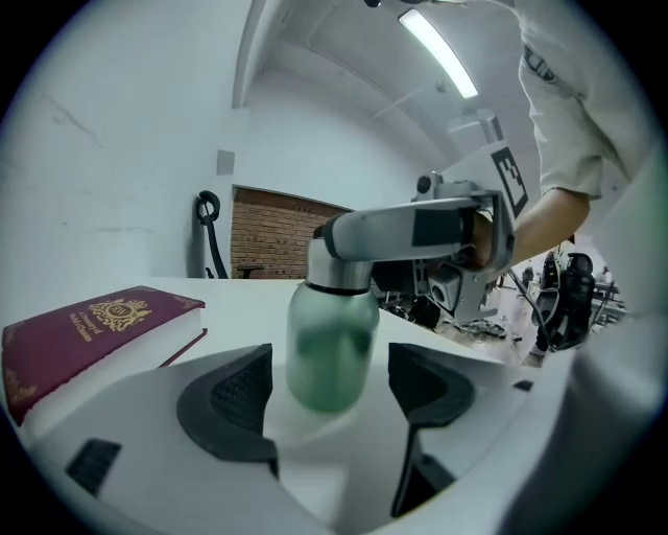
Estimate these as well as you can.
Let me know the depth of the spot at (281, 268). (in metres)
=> 1.9 meters or so.
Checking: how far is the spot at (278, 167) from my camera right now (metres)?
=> Roughly 1.5 meters.
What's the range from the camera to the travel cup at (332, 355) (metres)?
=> 0.1 meters or so.
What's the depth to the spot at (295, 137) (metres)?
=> It's about 1.5 meters away.
